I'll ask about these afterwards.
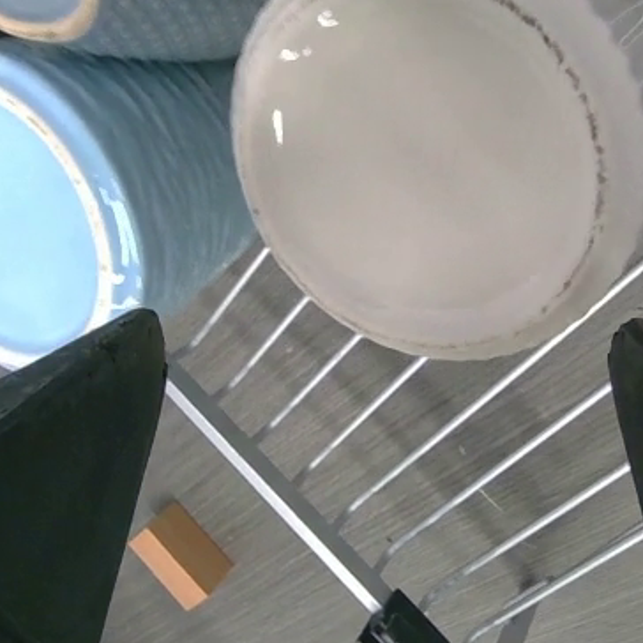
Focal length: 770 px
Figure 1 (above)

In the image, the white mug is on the right.
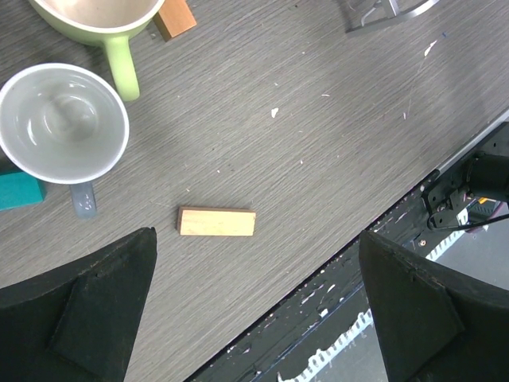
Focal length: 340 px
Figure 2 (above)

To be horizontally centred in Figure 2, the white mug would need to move right.
